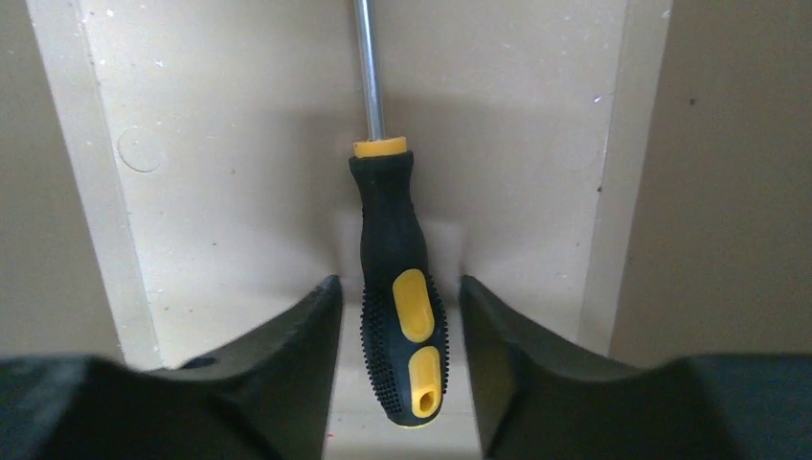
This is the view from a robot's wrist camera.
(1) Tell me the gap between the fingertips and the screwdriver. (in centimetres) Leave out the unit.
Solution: 2.1
